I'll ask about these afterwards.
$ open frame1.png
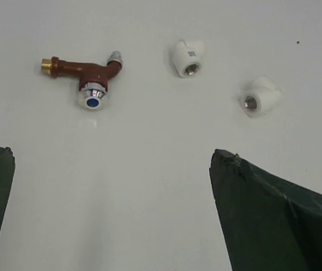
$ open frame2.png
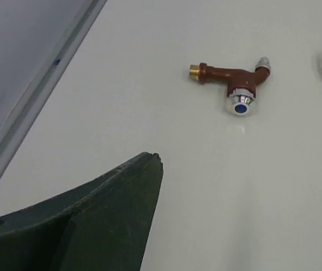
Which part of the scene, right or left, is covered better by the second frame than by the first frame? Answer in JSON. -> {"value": "left"}
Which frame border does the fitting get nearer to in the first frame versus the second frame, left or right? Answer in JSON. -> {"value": "left"}
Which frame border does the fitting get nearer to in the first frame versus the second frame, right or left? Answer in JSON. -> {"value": "left"}
